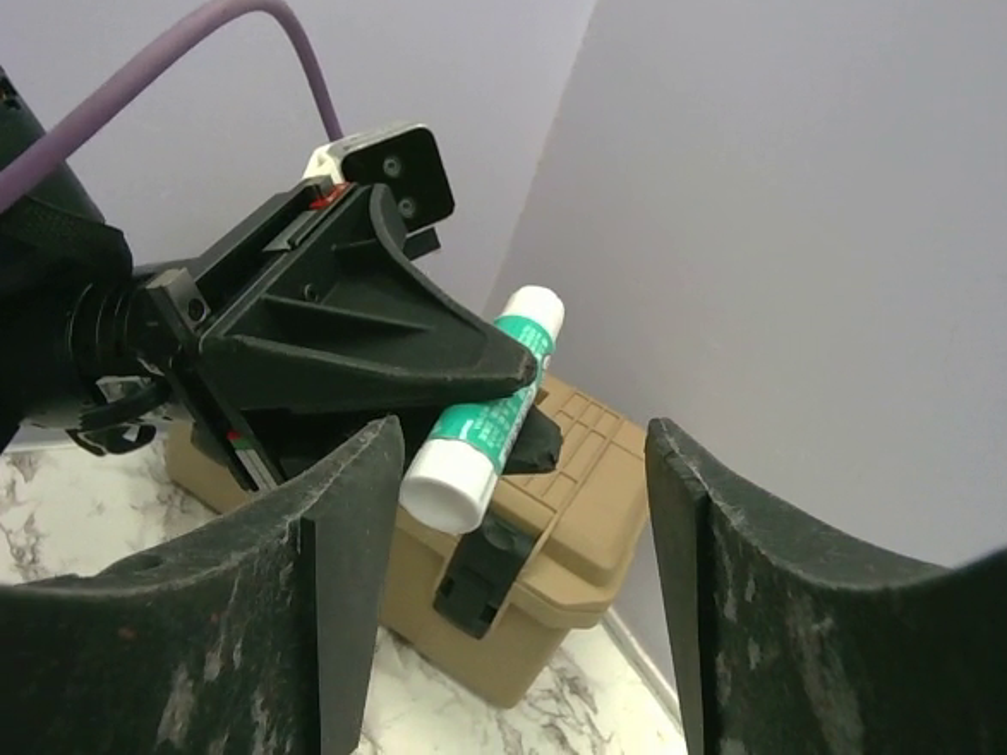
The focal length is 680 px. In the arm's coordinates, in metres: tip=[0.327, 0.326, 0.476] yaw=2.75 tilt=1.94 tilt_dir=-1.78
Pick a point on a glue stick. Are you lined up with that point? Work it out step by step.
Glue stick: at (448, 488)
Where the gripper would land if it went straight down: (511, 469)
Error right in the image: about -0.013 m
Error up in the image: about -0.011 m
Image right, in the arm's axes = (cos(yaw), sin(yaw)) = (cos(2.75), sin(2.75)) = (-0.924, 0.382)
Image up, in the arm's axes = (-sin(yaw), cos(yaw)) = (-0.382, -0.924)
Move = error right * image right + error up * image up = -0.013 * (-0.924, 0.382) + (-0.011) * (-0.382, -0.924) = (0.016, 0.005) m
New position = tip + move = (0.327, 0.326) + (0.016, 0.005) = (0.343, 0.331) m
Length of the move = sqrt(0.016^2 + 0.005^2) = 0.017 m
Lined up (within 0.02 m)? 0.017 < 0.02, so yes
